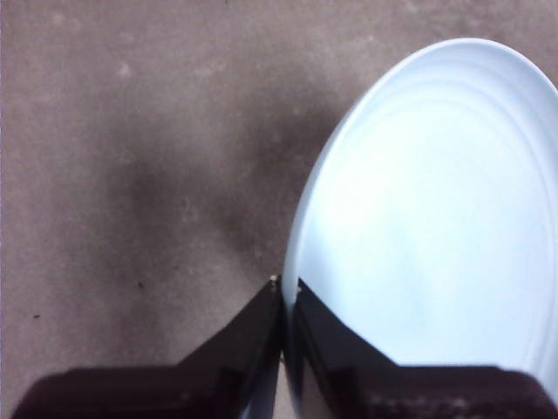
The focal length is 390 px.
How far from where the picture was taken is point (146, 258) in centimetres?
31.6

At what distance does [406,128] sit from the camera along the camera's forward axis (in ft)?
0.567

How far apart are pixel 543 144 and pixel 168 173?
0.891 feet

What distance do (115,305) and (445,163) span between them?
0.827 ft

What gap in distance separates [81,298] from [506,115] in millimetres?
303

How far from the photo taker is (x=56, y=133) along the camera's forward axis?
337mm

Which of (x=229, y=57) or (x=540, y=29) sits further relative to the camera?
(x=540, y=29)

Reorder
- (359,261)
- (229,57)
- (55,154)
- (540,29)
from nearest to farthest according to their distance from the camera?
(359,261) → (55,154) → (229,57) → (540,29)

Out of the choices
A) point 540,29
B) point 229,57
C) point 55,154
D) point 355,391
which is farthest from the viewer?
point 540,29

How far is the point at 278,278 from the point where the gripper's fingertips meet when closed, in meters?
0.010

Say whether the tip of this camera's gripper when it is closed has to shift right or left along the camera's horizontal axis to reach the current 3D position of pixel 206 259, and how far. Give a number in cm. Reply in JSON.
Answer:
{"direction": "left", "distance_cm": 6.6}

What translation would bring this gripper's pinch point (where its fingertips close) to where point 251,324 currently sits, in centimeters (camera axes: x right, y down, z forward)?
(-0.9, -0.2, -2.7)

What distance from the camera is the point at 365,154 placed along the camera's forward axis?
16.3 centimetres

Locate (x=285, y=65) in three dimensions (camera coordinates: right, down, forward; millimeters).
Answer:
(0, -146, 402)

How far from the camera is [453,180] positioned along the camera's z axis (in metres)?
0.189

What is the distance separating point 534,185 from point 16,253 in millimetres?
352

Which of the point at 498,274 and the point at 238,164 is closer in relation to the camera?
the point at 498,274

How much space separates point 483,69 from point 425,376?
16.9 cm

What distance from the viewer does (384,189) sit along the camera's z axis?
169mm

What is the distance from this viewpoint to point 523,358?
0.210 m

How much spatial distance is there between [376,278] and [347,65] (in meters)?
0.307

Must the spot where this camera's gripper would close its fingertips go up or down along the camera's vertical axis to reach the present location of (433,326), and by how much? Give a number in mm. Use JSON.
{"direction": "down", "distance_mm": 24}

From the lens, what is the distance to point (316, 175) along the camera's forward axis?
0.135 meters

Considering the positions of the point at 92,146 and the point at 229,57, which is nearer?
the point at 92,146

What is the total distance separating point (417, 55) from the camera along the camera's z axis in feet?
0.536

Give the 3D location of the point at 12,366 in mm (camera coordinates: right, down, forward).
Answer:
(-191, 109, 277)

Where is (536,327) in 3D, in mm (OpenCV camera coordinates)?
(137, 64, 217)
